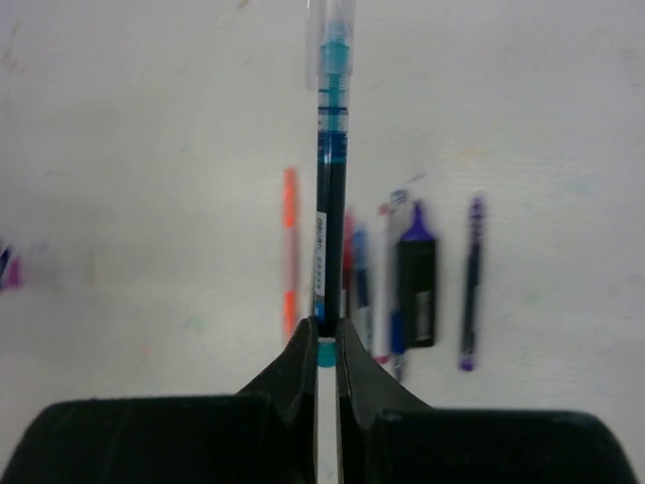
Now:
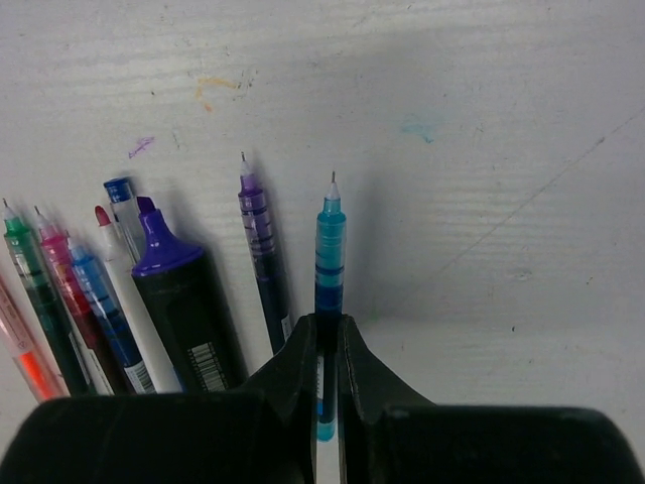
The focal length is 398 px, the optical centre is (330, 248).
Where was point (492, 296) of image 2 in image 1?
[611, 291]
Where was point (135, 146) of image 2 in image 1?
[412, 177]
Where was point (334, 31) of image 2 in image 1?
[536, 137]
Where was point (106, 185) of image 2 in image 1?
[394, 193]
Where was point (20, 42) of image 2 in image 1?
[373, 123]
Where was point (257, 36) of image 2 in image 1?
[496, 134]
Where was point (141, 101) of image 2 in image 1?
[425, 156]
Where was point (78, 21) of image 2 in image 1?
[406, 118]
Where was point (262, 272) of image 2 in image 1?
[471, 253]
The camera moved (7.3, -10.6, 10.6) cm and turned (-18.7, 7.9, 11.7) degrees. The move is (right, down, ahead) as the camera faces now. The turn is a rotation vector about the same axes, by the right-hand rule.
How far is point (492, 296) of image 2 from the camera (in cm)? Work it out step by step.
Same point in image 1: (611, 291)
Lens distortion: small
Without the rotation = (611, 291) rotated by (18.7, -7.9, -11.7) degrees = (534, 111)
Shift in y = 111 - 296 = -185 px
Pixels from centre = 111 - 248 = -137 px
Depth = (focal length * move down - pixels from centre * move ahead) / shift = (398 * (-10.6) - (-137) * 10.6) / (-185) = (-4218.8 - (-1452.2)) / (-185) = -2766.6 / (-185) = 15.0 cm
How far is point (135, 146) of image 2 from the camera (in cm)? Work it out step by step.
Same point in image 1: (412, 177)
Lens distortion: small
Without the rotation = (412, 177) rotated by (18.7, -7.9, -11.7) degrees = (331, 21)
Shift in x = 331 - 135 = 196 px
Pixels from centre = 331 - 330 = 1 px
Depth = (focal length * move right - pixels from centre * move ahead) / shift = (398 * 7.3 - 1 * 10.6) / 196 = (2905.4 - 10.6) / 196 = 2894.8 / 196 = 14.8 cm
